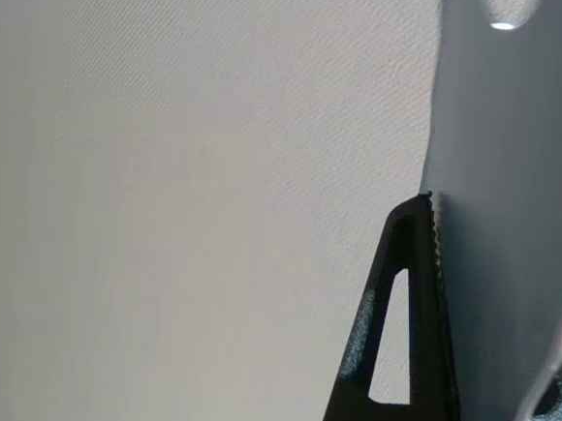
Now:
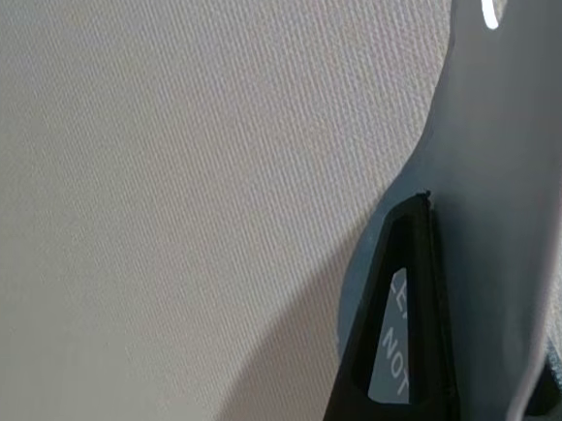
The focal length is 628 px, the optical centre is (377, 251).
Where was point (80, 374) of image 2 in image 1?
[144, 219]
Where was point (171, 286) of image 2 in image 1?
[215, 144]
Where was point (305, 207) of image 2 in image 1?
[314, 77]
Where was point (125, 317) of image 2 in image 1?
[180, 170]
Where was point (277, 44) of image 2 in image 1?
out of view
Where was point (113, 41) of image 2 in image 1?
out of view
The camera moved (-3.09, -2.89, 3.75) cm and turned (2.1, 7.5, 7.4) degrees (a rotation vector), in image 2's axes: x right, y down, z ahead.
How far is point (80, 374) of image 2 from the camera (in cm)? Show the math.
Same point in image 1: (144, 219)
Lens distortion: small
Corrected for the turn = (144, 219) rotated by (-2.1, -7.5, -7.4) degrees = (45, 278)
Parallax in y = 278 - 374 = -96 px
Pixels from centre = 278 - 251 = 27 px
Depth = (focal length * move down - pixels from centre * move ahead) / parallax = (628 * (-2.89) - 27 * 3.75) / (-96) = (-1814.92 - 101.25) / (-96) = -1916.17 / (-96) = 20.0 cm
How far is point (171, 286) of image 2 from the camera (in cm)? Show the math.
Same point in image 1: (215, 144)
Lens distortion: small
Corrected for the turn = (215, 144) rotated by (-2.1, -7.5, -7.4) degrees = (113, 191)
Parallax in y = 191 - 286 = -95 px
Pixels from centre = 191 - 251 = -60 px
Depth = (focal length * move down - pixels from centre * move ahead) / parallax = (628 * (-2.89) - (-60) * 3.75) / (-95) = (-1814.92 - (-225)) / (-95) = -1589.92 / (-95) = 16.7 cm
